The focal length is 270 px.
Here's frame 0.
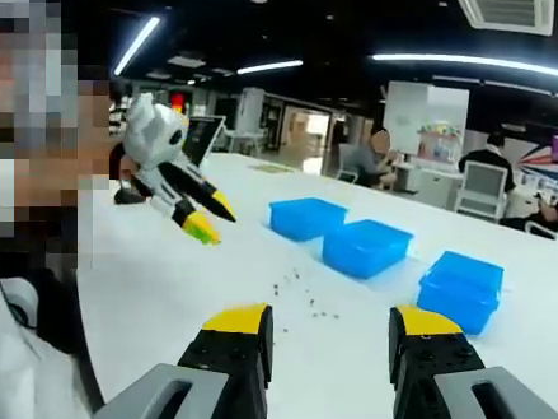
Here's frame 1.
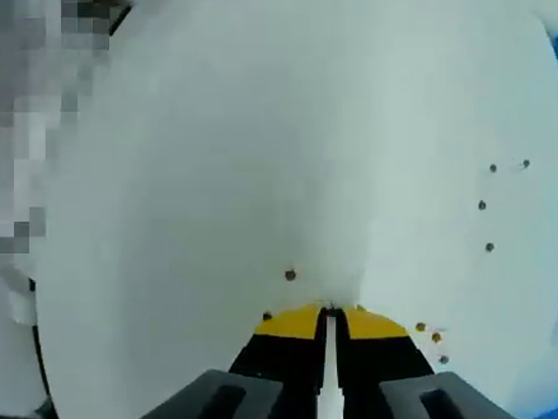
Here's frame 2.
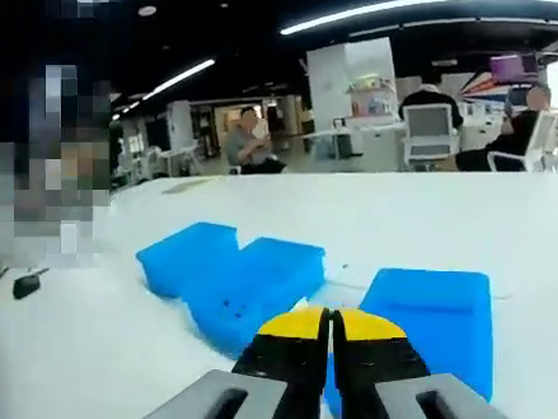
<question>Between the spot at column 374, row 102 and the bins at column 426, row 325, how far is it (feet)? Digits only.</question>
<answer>12.2</answer>
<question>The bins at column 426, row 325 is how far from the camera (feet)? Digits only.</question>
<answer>0.8</answer>
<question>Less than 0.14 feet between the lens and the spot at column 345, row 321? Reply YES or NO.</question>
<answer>NO</answer>
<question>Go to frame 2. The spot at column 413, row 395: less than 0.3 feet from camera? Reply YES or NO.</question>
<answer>YES</answer>
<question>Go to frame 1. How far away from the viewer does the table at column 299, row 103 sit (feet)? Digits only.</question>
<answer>0.5</answer>
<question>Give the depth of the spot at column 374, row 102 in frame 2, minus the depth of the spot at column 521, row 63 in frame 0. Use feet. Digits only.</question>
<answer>5.0</answer>
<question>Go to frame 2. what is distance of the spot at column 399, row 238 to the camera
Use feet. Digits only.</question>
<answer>1.5</answer>
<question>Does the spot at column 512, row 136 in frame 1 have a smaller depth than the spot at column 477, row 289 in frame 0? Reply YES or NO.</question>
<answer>YES</answer>
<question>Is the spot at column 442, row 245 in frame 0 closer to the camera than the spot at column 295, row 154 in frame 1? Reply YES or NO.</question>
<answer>NO</answer>
